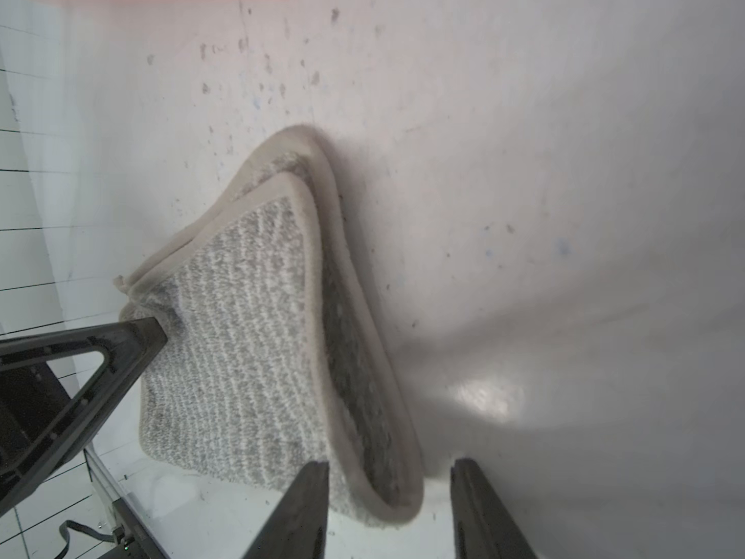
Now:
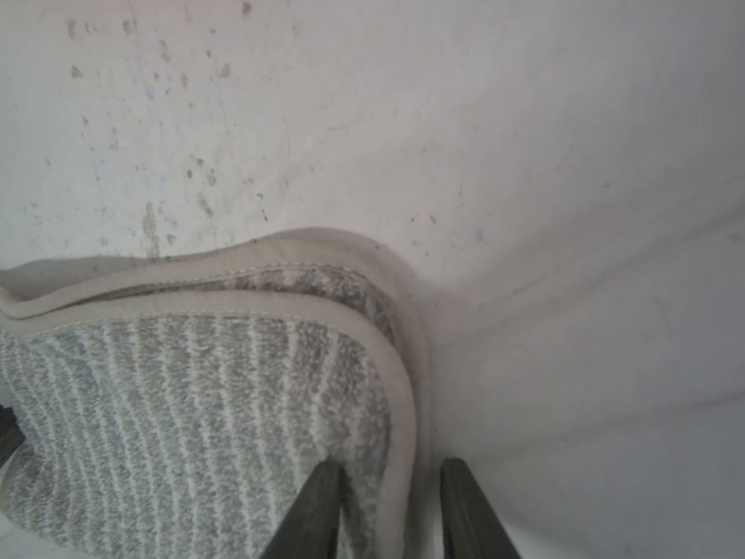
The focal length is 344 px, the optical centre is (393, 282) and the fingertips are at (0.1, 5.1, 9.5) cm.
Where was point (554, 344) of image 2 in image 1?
[650, 386]
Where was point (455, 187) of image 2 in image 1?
[537, 194]
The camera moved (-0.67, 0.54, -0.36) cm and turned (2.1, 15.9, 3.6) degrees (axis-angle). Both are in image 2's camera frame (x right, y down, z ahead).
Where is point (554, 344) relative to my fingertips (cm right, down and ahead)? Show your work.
Match in image 1: (650, 386)
Lens distortion: small
Without the rotation = (650, 386) rotated by (-2.1, -15.9, -3.6) degrees = (531, 372)
Parallax in y = 372 - 344 = 28 px
Pixels from centre = 372 - 282 = 90 px
Depth = (focal length * move down - pixels from centre * move ahead) / parallax = (344 * 0.54 - 90 * (-0.36)) / 28 = (185.76 - (-32.4)) / 28 = 218.16 / 28 = 7.8 cm
Right of the camera = (x - centre x) * depth / focal length = (554 - 393) * 7.8 / 344 = 3.7 cm
Down from the camera = (y - centre y) * depth / focal length = (344 - 282) * 7.8 / 344 = 1.4 cm
From the fingertips = (right, down, depth) - fingertips = (3.7, 1.4, 7.8) - (0.1, 5.1, 9.5) = (3.6, -3.7, -1.7) cm
Between the fingers? no
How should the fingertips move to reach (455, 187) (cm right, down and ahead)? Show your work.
Match in image 1: (537, 194)
Lens distortion: small
Without the rotation = (537, 194) rotated by (-2.1, -15.9, -3.6) degrees = (429, 208)
Parallax in x = 429 - 455 = -26 px
Pixels from centre = 429 - 393 = 36 px
Depth = (focal length * move right - pixels from centre * move ahead) / parallax = (344 * (-0.67) - 36 * (-0.36)) / (-26) = (-230.48 - (-12.96)) / (-26) = -217.52 / (-26) = 8.4 cm
Right of the camera = (x - centre x) * depth / focal length = (455 - 393) * 8.4 / 344 = 1.5 cm
Down from the camera = (y - centre y) * depth / focal length = (187 - 282) * 8.4 / 344 = -2.3 cm
From the fingertips = (right, down, depth) - fingertips = (1.5, -2.3, 8.4) - (0.1, 5.1, 9.5) = (1.4, -7.4, -1.1) cm
Between the fingers? no
